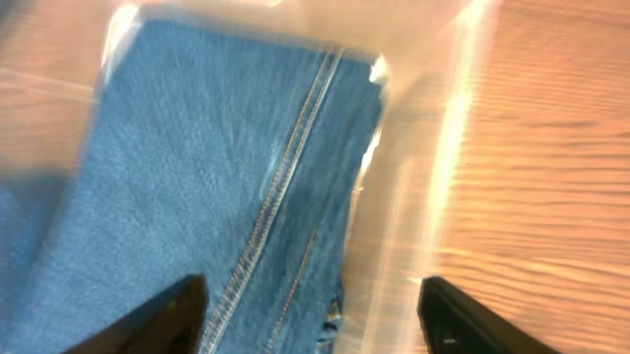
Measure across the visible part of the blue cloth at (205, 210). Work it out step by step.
Real size ≈ 17.2 cm
Edges: (77, 179), (343, 245)
Apparent size = √((343 − 77)² + (245 − 179)²) = 274 px
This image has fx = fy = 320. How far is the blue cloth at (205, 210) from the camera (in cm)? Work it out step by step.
Depth = focal length × real size / apparent size = 320 × 17.2 / 274 = 20.1 cm
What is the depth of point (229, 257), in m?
0.20
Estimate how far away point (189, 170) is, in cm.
20.0
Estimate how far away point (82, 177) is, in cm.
20.0
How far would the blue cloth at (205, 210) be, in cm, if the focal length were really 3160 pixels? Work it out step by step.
Depth = focal length × real size / apparent size = 3160 × 17.2 / 274 = 198.4 cm
